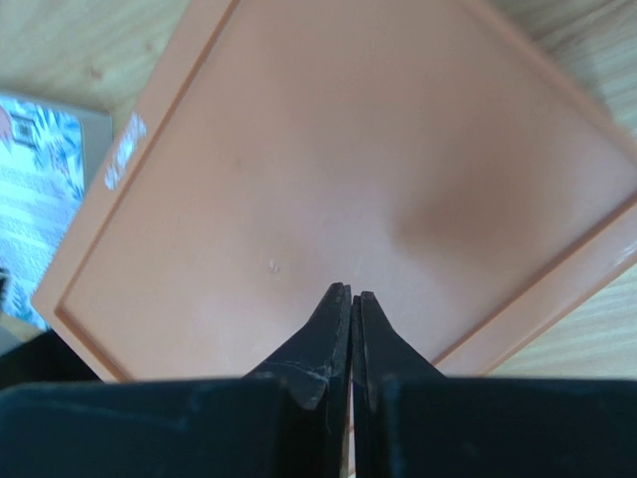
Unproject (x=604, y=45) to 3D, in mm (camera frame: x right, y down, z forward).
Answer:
(149, -101, 244)

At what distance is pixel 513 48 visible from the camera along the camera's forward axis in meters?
0.138

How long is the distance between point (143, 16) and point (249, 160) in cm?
23.2

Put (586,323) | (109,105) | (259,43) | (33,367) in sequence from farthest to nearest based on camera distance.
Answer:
(109,105) > (33,367) > (586,323) > (259,43)

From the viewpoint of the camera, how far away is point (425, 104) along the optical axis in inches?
6.00

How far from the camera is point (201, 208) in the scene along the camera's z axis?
7.83 inches

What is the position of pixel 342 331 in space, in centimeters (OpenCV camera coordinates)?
(0.5, 2.0, 10.5)

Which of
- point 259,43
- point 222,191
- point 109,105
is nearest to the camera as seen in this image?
point 259,43

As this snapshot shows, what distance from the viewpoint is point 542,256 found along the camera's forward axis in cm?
14.9

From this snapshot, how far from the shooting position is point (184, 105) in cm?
18.8

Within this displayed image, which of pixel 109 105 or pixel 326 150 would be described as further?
pixel 109 105

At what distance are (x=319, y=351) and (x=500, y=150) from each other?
9.1cm

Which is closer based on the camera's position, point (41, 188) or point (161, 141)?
point (161, 141)

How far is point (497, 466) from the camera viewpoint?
30 millimetres

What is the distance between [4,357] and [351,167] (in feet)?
0.878

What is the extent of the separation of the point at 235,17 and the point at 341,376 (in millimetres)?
135

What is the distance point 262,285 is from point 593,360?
0.727ft

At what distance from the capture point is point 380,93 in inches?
6.20

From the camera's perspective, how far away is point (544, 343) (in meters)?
0.301

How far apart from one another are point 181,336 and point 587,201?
0.171 meters

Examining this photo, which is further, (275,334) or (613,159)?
(275,334)

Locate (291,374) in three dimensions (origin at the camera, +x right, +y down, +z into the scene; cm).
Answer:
(-0.4, 2.2, 8.2)

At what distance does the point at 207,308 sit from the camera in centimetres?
21.2
